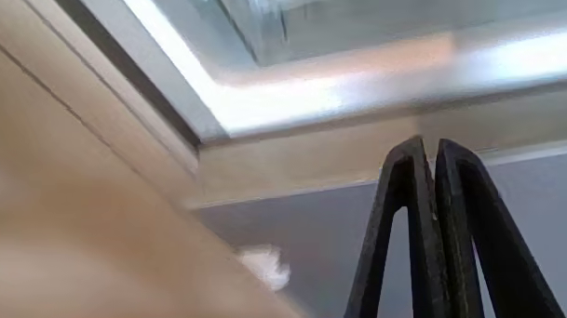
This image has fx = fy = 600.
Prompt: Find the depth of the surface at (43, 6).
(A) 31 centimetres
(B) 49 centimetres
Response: (B) 49 centimetres

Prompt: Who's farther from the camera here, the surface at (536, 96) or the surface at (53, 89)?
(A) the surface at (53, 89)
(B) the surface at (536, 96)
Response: (A) the surface at (53, 89)

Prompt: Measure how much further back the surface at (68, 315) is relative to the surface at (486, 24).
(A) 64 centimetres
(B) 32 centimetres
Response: (A) 64 centimetres

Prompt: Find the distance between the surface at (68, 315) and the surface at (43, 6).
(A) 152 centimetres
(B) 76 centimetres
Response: (B) 76 centimetres

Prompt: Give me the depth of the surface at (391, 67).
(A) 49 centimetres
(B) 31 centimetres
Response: (A) 49 centimetres

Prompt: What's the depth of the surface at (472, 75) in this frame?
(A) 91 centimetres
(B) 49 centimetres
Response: (B) 49 centimetres

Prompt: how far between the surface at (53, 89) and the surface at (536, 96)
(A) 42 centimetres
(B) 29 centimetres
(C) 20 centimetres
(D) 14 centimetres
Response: (A) 42 centimetres

